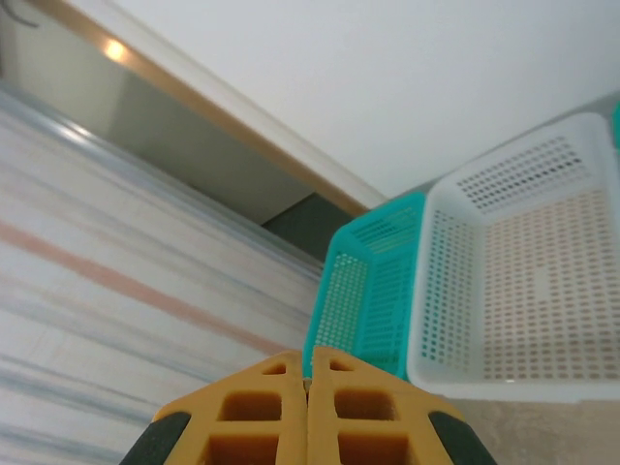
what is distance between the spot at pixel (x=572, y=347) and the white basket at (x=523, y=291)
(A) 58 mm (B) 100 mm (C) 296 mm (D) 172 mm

B

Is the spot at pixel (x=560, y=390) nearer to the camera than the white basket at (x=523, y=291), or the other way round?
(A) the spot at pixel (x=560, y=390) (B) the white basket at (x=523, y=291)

A

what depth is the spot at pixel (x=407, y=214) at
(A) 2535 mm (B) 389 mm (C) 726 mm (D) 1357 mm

C

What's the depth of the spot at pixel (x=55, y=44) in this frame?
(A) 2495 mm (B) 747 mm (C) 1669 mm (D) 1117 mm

A

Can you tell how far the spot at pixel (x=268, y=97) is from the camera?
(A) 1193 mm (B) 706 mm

B

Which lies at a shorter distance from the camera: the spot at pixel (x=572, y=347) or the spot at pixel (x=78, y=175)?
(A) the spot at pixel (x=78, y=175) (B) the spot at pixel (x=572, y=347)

B

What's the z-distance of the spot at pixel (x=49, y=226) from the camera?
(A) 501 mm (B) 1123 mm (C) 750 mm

C

